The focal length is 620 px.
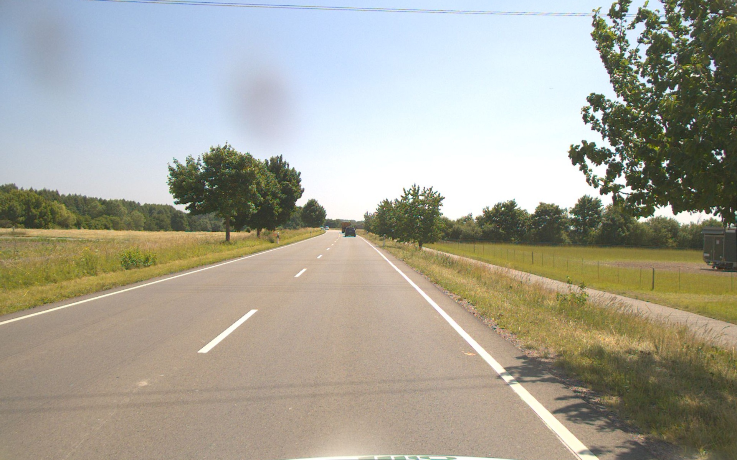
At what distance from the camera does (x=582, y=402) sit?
5.49 metres

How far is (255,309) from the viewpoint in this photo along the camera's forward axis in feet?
37.8

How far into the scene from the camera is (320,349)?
785cm

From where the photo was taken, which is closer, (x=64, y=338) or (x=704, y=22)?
(x=704, y=22)

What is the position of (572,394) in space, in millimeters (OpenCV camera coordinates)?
(1886, 1523, 5890)

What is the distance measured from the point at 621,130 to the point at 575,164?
77cm

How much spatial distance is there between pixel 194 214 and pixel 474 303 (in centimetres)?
3327

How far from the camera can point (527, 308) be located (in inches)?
496

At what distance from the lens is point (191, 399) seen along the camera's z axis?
554 cm

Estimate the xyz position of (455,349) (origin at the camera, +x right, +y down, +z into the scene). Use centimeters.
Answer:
(104, 152, 801)

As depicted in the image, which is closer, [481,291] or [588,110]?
[588,110]

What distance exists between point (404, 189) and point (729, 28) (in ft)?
153

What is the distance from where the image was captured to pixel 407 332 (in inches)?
361

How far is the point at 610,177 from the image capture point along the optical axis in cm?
868

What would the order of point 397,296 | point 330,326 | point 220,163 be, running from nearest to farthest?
point 330,326
point 397,296
point 220,163

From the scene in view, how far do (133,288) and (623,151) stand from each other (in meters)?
11.8

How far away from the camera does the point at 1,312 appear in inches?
422

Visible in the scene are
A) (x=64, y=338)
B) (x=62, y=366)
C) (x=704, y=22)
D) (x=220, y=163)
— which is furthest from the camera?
(x=220, y=163)

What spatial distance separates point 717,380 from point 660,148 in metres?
2.80

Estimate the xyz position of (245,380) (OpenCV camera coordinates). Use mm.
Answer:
(-1292, 1480, 6219)

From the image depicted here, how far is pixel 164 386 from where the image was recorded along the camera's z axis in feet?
19.5

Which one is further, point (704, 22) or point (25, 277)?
point (25, 277)

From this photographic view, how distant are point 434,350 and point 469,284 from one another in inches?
386
